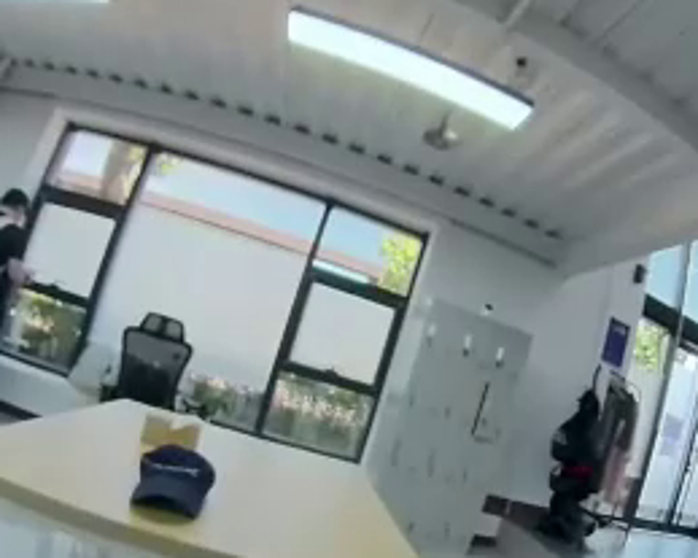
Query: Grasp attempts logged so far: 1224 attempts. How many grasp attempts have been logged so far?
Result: So far, 1224 attempts have been logged.
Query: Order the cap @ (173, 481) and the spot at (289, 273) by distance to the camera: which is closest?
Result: cap @ (173, 481)
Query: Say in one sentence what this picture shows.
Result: A tilted view of a bright room shows a dark cap on a pale yellow table, with an office chair and large windows behind it.
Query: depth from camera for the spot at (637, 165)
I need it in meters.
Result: 2.26
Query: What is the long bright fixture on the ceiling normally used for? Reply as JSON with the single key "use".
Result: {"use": "lighting up a room"}
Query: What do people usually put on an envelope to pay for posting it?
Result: A postage stamp
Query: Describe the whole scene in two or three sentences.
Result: The view is tilted and looks across a pale table with a dark cap and a tan item on it. Behind the table are a black office chair, large dark-framed windows and a row of pale lockers. A person stands at the left edge, and clothes hang on a rack at the right.
